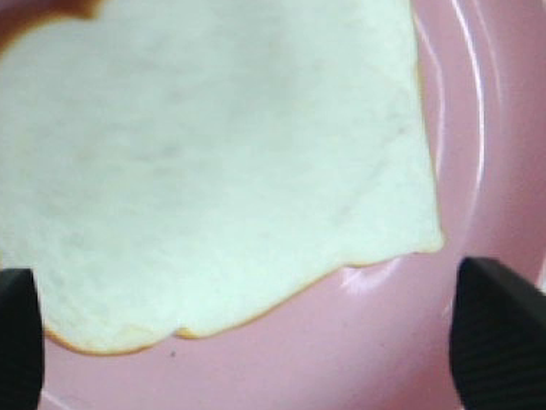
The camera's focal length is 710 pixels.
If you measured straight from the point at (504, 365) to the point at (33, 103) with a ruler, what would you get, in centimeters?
11.5
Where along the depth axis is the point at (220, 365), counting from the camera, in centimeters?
22.7
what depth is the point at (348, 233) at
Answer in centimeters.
21.2
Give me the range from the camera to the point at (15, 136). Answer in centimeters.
16.3
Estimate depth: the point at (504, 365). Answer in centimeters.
10.5
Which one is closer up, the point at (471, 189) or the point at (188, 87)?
point at (188, 87)
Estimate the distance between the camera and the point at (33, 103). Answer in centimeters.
16.3
